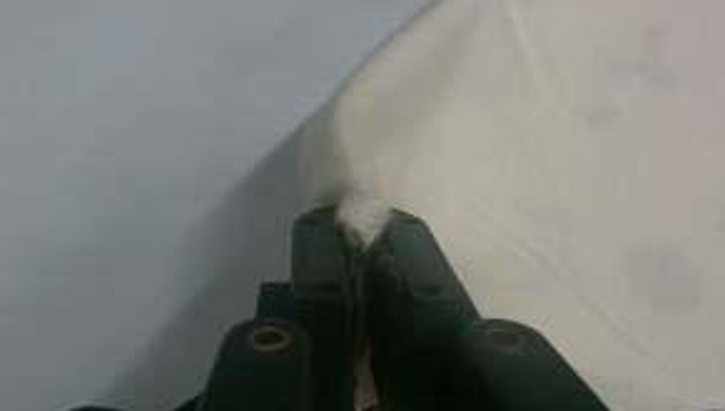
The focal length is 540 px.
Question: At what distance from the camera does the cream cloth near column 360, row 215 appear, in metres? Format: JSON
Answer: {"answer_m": 0.112}

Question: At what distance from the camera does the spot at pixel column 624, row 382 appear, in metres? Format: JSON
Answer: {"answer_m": 0.139}

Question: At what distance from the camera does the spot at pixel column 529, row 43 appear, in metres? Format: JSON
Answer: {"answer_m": 0.196}

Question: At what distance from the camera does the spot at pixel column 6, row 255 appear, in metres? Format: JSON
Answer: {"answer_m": 0.129}

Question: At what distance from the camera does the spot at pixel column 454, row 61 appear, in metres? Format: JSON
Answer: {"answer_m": 0.184}

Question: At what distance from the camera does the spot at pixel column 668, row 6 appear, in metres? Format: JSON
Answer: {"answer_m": 0.218}

